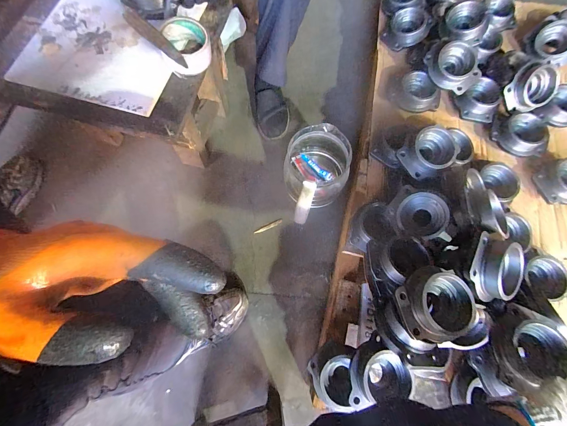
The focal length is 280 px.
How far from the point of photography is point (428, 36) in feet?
2.38

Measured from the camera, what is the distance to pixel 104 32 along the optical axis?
579 millimetres

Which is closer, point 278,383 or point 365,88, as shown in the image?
point 278,383

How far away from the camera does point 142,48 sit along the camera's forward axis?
0.57 meters

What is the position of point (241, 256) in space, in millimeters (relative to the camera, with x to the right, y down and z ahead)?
(-108, 114, 724)

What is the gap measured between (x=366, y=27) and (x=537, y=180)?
72.1 cm

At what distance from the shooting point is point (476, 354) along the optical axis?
1.537ft

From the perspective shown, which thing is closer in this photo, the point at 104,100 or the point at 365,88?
the point at 104,100

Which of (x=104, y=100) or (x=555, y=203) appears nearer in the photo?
(x=104, y=100)

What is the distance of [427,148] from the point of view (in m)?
0.58

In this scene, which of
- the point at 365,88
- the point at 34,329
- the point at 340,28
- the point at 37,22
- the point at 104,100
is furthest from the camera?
the point at 340,28

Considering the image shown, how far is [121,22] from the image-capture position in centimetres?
58.5

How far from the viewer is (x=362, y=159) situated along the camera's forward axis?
2.238ft

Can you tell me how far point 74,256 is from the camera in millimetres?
165

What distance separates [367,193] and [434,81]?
30.7 centimetres

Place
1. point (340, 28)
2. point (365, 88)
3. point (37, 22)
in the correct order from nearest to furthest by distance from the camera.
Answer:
point (37, 22)
point (365, 88)
point (340, 28)

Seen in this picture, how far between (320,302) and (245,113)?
1.944ft

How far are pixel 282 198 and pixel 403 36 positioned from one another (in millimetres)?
530

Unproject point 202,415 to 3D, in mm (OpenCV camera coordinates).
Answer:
(-180, 452, 619)

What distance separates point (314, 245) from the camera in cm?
72.9

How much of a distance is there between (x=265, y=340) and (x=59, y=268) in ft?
1.89

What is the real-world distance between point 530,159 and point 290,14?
2.069 feet

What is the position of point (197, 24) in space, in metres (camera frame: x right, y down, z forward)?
(-0.164, -0.358, 0.528)
